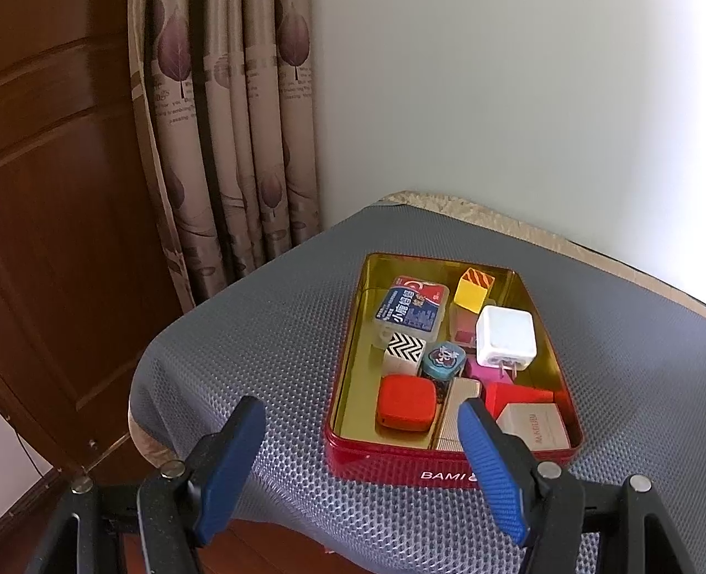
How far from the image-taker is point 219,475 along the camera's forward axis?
68 mm

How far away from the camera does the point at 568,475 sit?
60 millimetres

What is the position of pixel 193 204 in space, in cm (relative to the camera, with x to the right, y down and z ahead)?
(-31.5, -16.7, 61.0)

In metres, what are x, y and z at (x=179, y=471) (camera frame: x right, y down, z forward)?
(-0.043, 0.044, 0.066)

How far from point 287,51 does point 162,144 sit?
0.350 meters

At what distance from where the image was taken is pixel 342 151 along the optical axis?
0.784 meters

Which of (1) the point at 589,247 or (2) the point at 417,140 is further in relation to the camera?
(2) the point at 417,140

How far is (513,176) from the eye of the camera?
0.582 metres

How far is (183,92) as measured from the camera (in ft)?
1.625

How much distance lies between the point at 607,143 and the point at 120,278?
1042 mm

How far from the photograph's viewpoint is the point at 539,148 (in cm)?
52.4

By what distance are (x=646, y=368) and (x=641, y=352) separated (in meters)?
0.028

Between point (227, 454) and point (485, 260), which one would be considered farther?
point (485, 260)

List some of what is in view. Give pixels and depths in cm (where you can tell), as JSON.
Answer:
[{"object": "door", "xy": [35, 193]}, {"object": "red tin", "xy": [394, 461], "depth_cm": 18.3}, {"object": "grey mat", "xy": [256, 336], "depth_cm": 33.2}, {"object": "curtain", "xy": [234, 137], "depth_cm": 64.6}, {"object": "white charger", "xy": [506, 341], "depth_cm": 25.4}]

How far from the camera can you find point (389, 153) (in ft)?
2.353

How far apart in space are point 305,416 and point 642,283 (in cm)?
57.7

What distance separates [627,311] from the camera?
1.213ft

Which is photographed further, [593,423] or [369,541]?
[593,423]
